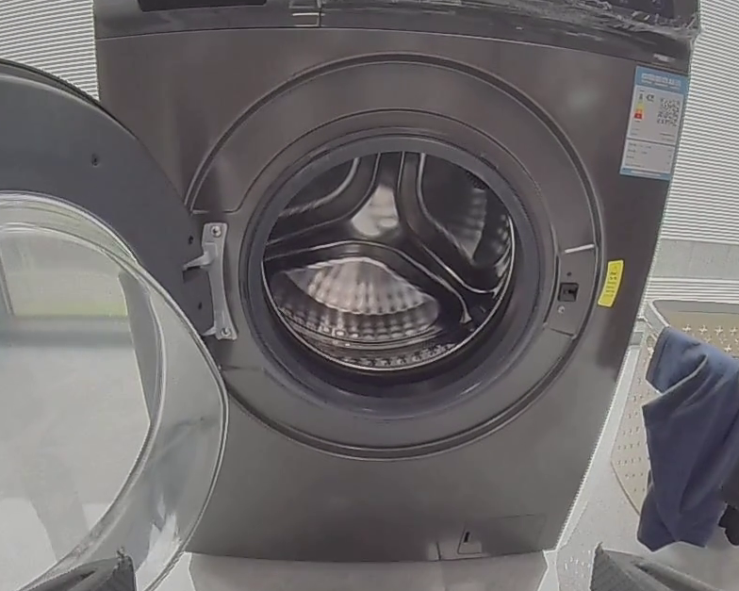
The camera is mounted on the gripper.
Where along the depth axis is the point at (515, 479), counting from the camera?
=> 63.1 centimetres.
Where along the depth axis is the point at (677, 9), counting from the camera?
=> 39.6 centimetres.
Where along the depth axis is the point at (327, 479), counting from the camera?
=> 61.2 centimetres.
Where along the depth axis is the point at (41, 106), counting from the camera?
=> 26.1 centimetres.
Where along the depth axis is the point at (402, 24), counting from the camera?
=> 40.4 centimetres.
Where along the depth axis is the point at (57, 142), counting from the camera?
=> 27.9 centimetres.
